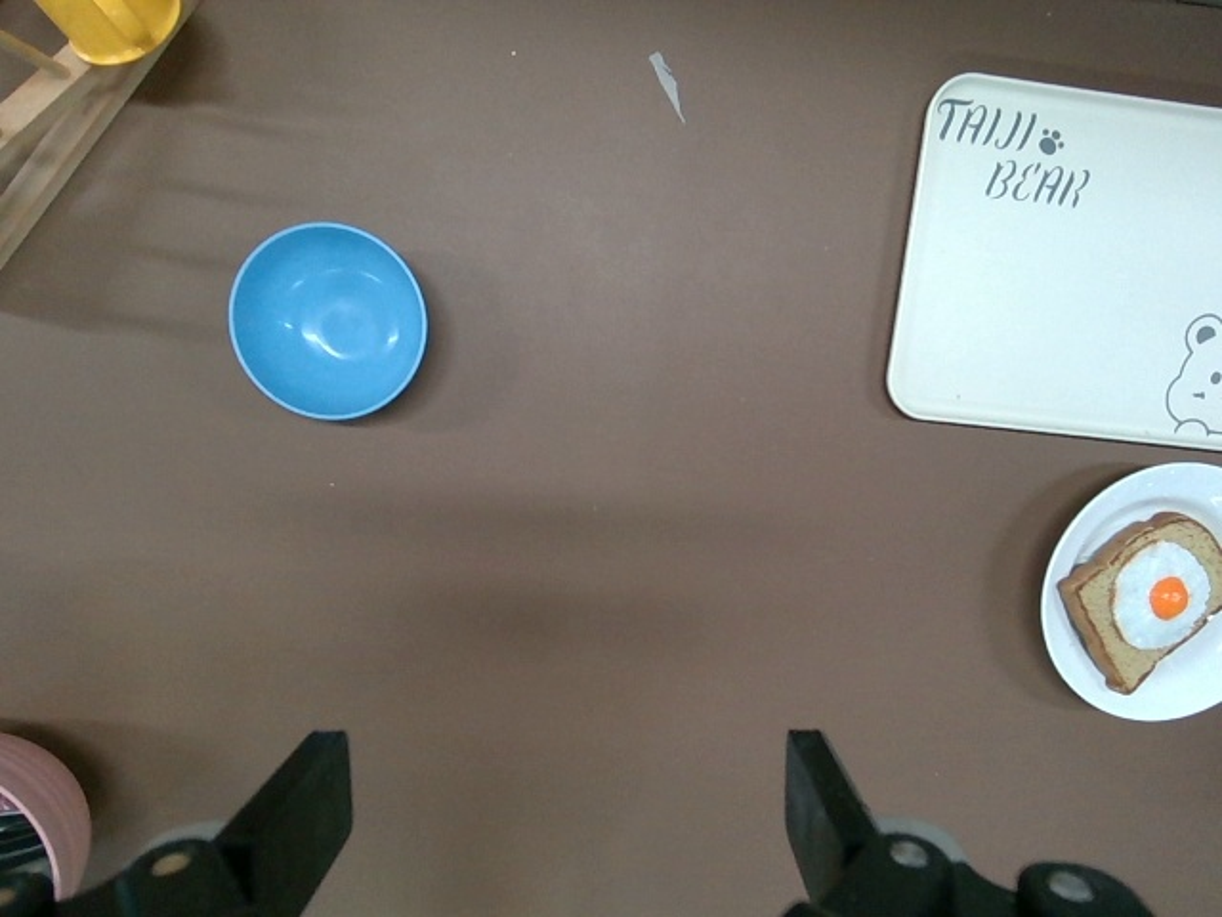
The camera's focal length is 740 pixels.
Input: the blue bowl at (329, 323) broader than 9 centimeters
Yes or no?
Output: Yes
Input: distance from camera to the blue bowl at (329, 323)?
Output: 55.0 centimeters
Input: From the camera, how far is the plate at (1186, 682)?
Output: 63.0 centimeters
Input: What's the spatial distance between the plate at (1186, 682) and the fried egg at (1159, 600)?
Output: 9.4 centimeters
